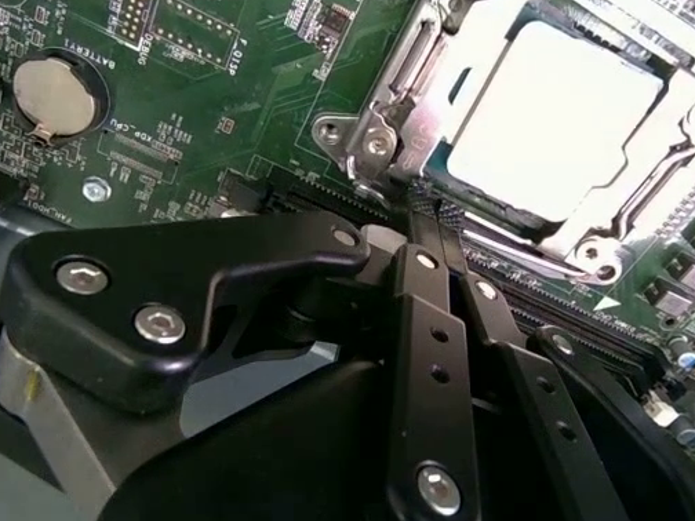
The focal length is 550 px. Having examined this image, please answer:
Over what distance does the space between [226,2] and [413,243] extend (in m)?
0.073

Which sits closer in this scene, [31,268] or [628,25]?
[31,268]

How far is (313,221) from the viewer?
112mm

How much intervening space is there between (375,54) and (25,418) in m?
0.107

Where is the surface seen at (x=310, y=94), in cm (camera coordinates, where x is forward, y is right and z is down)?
(14.2, -0.9, -4.3)

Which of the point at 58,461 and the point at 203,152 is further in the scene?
the point at 203,152

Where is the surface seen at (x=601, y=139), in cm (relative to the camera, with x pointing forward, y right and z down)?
(13.5, 6.5, -3.1)

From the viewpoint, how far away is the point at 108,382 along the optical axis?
69 millimetres

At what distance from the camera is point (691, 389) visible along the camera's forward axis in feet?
0.613

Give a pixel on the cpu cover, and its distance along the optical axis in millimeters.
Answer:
(410, 68), 131 millimeters

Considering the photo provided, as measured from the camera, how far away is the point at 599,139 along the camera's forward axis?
135 millimetres

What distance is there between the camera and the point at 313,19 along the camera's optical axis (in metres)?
0.133

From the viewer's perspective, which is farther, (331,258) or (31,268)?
(331,258)

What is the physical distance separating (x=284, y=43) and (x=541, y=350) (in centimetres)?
9.5

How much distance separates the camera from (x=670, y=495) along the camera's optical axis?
8.3 centimetres

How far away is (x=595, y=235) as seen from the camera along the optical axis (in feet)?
0.498

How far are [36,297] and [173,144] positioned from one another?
9.1cm

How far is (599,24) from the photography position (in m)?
0.124
